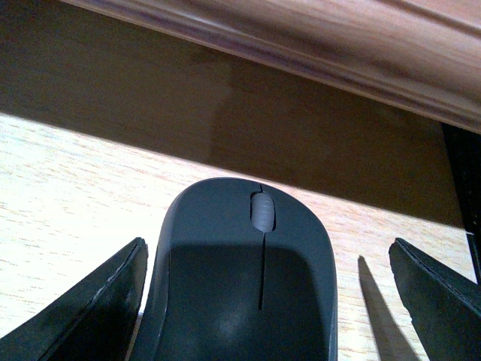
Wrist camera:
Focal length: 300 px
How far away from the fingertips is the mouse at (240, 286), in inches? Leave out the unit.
0.8
